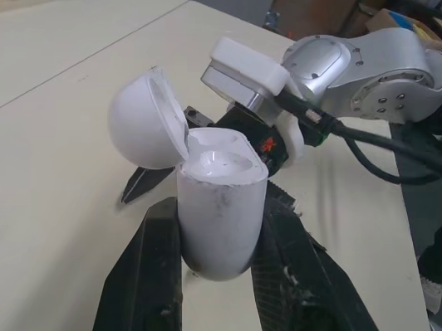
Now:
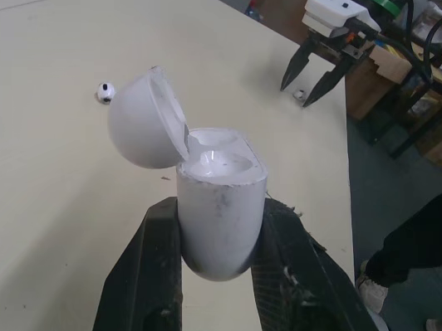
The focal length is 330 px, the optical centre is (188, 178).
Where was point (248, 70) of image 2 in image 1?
hidden
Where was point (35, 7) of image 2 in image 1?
[85, 68]
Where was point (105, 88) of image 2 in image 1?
hidden
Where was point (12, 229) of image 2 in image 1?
hidden
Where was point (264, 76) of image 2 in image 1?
hidden
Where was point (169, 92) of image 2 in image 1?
on the gripper
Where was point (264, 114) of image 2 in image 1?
hidden
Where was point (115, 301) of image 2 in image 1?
on the gripper
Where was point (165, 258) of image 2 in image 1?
on the gripper
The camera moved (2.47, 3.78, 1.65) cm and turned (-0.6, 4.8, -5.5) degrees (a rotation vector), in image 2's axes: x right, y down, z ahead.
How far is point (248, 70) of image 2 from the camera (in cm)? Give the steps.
In image 1: hidden, so can't triangulate
Estimated depth ≈ 43.5 cm
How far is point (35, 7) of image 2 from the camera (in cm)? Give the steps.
In image 1: (85, 68)
Lens distortion: small
With the camera's turn undone = (85, 68) rotated by (0.6, -4.8, 5.5) degrees = (65, 50)
Parallax in y = 50 − 7 = 43 px
Pixels from centre = 50 − 178 = -128 px
Depth = (focal length × move down − pixels from centre × move ahead) ÷ parallax = (330 × 3.78 − (-128) × 1.65) ÷ 43 = (1247.4 − (-211.2)) ÷ 43 = 1458.6 ÷ 43 = 33.9 cm
